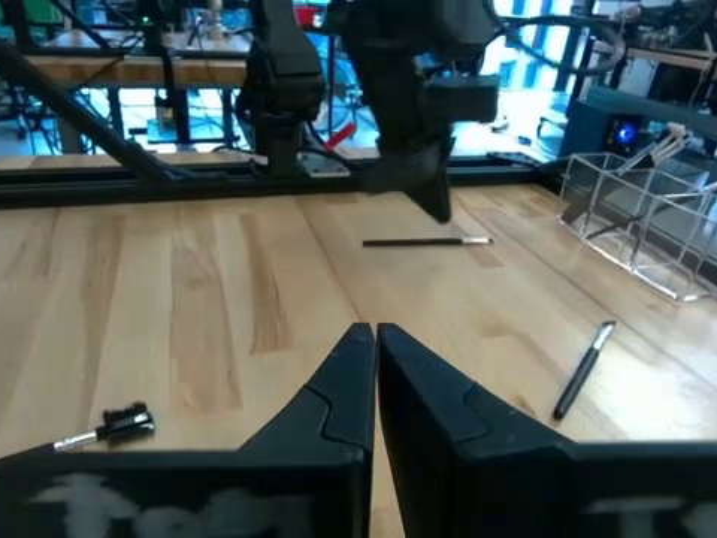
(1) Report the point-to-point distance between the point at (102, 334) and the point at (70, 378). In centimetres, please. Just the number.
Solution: 4.5
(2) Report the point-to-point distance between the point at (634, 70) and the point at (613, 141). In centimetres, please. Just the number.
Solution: 82.4
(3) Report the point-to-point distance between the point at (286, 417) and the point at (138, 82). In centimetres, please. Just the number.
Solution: 154.2
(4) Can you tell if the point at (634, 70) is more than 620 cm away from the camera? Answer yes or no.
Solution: No
